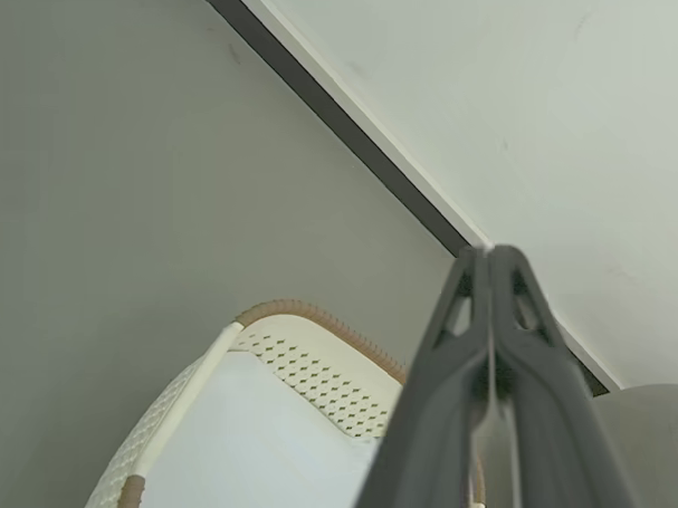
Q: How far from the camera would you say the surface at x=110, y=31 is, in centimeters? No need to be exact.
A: The depth is 64 centimeters.
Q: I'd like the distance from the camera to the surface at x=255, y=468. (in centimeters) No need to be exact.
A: About 50 centimeters from the camera.
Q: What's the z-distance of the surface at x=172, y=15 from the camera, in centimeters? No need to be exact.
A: Close to 71 centimeters.
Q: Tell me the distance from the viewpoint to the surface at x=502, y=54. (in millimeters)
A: 641 millimeters from the camera.
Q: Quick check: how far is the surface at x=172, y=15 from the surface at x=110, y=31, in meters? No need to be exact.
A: I'd say 0.09 meters.
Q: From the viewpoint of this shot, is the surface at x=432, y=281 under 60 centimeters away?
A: No
